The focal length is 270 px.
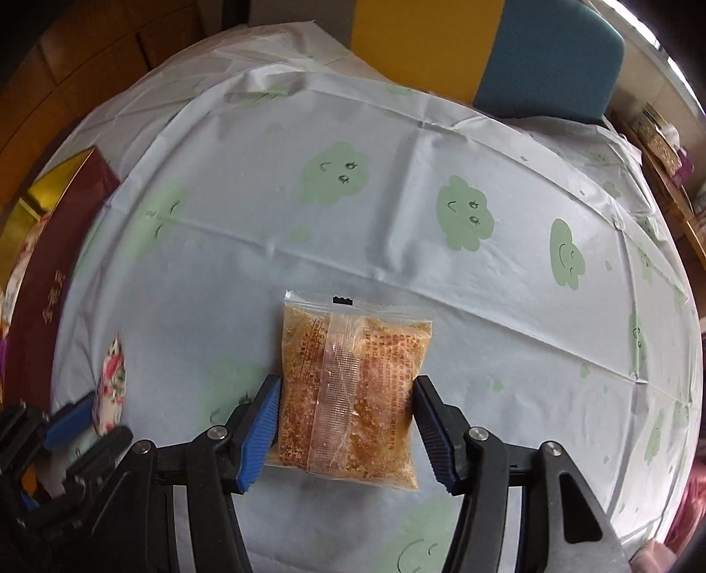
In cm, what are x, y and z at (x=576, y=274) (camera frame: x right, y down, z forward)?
(18.2, -2.6, 15.7)

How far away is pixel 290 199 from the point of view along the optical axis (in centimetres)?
16.1

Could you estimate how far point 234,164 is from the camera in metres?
0.169

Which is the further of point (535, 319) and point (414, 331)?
point (535, 319)

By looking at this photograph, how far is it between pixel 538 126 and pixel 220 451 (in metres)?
0.830

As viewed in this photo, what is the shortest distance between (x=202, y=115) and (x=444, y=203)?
0.249 m

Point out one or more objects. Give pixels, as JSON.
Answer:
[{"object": "rose packet", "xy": [110, 388]}]

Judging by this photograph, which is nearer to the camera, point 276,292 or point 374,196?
point 276,292

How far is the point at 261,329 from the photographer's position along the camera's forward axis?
13.4 centimetres

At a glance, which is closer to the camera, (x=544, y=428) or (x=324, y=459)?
(x=324, y=459)

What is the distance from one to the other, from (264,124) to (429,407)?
0.776 feet

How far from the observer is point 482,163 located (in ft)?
0.603

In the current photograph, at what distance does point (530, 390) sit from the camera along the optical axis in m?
0.129

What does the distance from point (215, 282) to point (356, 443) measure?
0.112 m

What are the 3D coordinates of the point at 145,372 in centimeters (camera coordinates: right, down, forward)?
(-11.5, 3.7, 12.0)

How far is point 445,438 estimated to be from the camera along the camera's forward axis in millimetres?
76

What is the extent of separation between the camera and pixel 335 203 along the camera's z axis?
0.162 meters

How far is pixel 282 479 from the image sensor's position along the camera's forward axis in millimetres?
110
